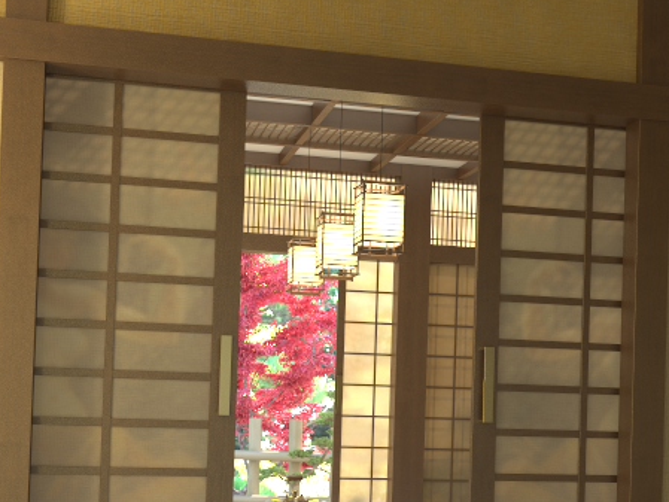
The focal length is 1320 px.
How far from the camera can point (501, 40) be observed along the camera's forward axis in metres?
5.27

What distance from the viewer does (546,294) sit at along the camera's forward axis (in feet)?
17.5

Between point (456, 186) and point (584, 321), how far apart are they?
549cm

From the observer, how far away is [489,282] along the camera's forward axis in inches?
208

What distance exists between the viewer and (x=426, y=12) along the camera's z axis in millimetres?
5227

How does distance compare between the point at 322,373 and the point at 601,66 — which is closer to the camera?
the point at 601,66

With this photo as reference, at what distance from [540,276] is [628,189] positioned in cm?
51

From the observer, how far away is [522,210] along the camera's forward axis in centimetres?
534

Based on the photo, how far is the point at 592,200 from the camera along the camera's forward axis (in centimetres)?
540

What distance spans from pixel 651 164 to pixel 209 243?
1785 mm

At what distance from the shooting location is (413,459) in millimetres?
10367

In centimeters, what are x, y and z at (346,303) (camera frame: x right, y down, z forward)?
(10, 42, 1062)

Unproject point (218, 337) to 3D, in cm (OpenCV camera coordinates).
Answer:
(-44, 33, 506)

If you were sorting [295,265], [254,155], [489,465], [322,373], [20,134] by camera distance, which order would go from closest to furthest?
[20,134]
[489,465]
[295,265]
[254,155]
[322,373]

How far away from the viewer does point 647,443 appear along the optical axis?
5.14m

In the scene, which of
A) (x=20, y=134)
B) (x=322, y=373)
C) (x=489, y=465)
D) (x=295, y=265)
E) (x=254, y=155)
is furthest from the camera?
(x=322, y=373)

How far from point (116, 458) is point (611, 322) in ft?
6.71

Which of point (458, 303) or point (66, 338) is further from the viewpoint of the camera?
point (458, 303)

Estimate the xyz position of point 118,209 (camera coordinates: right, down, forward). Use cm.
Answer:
(-80, -15, 506)

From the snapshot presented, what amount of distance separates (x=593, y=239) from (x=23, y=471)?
7.89ft

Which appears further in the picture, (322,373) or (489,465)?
(322,373)

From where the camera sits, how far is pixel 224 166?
514cm

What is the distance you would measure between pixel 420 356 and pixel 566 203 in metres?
5.19
